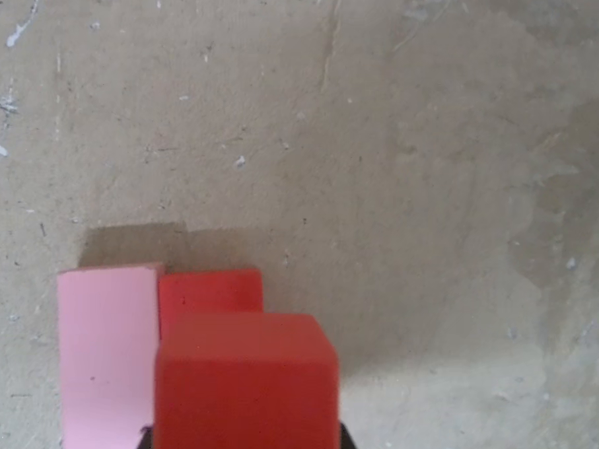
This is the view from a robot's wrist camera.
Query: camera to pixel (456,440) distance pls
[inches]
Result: 5.9 inches
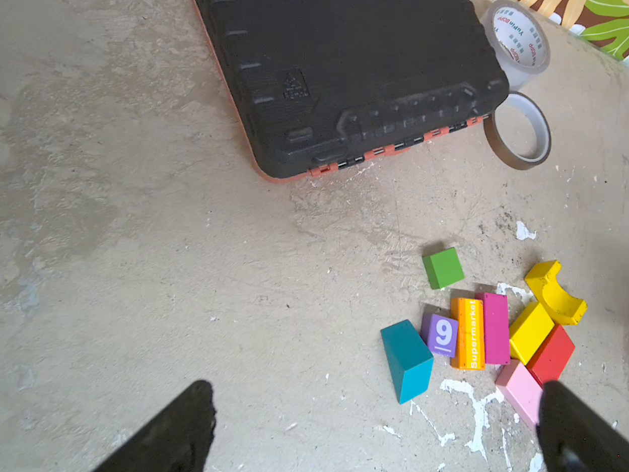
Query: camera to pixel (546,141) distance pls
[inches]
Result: 14.5 inches
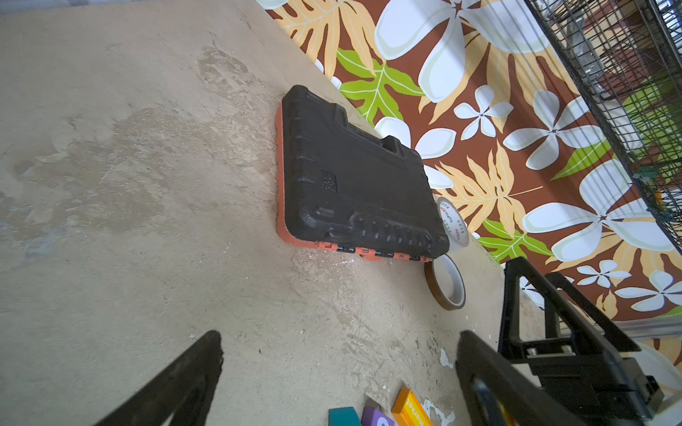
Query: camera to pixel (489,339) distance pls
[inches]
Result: 17.3 inches
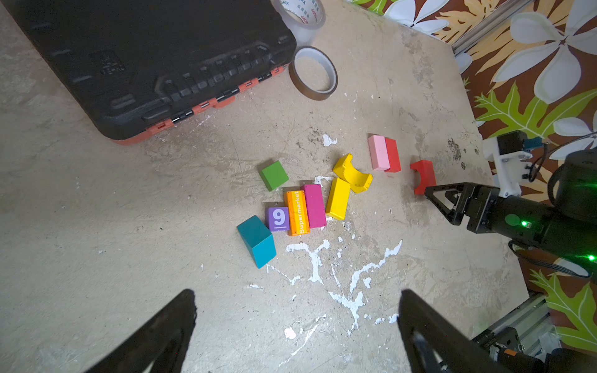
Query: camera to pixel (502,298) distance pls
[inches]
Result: 18.9 inches
